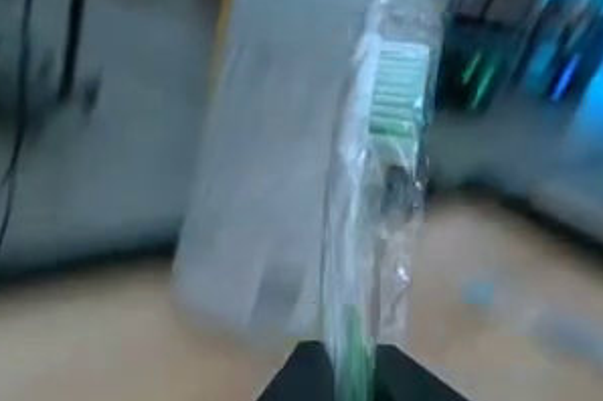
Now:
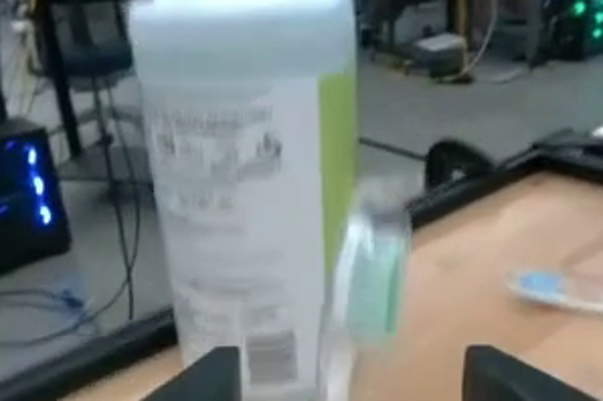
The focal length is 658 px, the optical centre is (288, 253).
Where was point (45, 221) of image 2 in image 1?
out of view
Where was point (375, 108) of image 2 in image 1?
hidden
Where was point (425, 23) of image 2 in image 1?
hidden
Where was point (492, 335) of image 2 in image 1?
[438, 322]
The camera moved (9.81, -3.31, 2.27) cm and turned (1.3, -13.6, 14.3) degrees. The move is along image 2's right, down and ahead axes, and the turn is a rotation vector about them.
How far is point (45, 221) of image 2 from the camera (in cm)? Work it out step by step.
In image 1: out of view, so can't triangulate
Depth by eye ~ 239.0 cm
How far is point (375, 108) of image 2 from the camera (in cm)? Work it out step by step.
In image 1: hidden, so can't triangulate
Depth by eye ~ 372.2 cm
